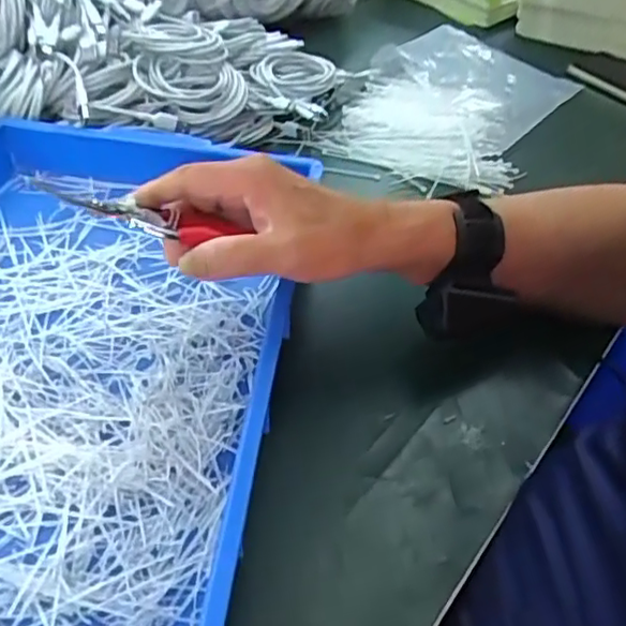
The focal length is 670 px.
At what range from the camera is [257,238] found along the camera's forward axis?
0.383 m

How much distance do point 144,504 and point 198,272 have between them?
5.23 inches

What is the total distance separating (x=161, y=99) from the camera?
23.30 inches

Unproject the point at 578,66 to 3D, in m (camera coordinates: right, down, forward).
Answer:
(0.290, -0.269, 0.728)

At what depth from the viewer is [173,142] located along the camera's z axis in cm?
55.6

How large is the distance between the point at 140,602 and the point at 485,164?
18.43 inches

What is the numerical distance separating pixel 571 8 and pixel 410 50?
7.31 inches

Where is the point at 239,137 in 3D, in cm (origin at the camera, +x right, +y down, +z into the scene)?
(-6.8, -16.2, 61.6)

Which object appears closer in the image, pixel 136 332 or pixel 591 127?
pixel 136 332

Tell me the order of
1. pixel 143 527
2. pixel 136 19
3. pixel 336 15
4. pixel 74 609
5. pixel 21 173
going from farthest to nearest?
pixel 336 15 → pixel 136 19 → pixel 21 173 → pixel 143 527 → pixel 74 609

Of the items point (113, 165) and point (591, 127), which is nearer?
point (113, 165)

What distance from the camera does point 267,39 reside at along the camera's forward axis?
0.666 meters

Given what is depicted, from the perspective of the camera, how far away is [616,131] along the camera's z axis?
67.7 cm

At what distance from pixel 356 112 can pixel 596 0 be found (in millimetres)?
294

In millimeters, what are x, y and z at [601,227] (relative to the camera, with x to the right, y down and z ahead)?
(194, -57, 447)

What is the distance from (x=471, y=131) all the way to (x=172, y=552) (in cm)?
46.9

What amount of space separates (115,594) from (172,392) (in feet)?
0.400

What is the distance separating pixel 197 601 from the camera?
1.126ft

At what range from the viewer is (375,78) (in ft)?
2.228

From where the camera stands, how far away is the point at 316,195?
0.398m

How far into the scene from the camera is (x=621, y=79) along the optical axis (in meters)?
0.736

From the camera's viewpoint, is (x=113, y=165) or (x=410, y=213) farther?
(x=113, y=165)

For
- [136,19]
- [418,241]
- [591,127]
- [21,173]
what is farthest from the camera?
[591,127]
